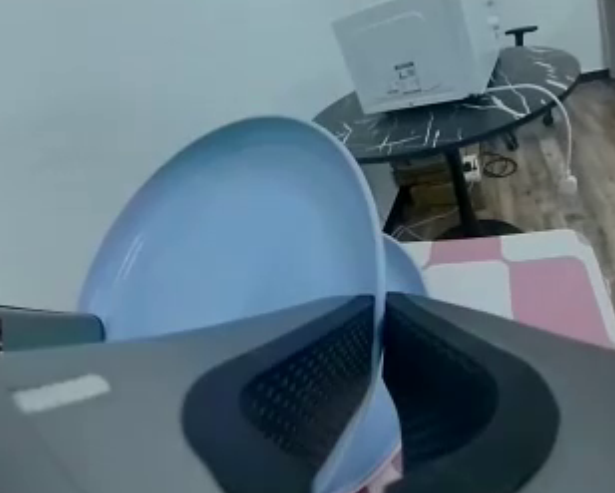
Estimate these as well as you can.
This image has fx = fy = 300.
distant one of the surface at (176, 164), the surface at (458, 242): The surface at (458, 242).
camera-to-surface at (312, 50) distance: 0.91m.
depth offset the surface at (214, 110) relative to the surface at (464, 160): -0.63m.
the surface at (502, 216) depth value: 1.11m.
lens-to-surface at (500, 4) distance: 1.32m.
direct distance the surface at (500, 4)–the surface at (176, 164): 2.39m.
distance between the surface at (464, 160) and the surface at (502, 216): 0.36m.
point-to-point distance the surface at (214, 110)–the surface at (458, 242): 0.62m.
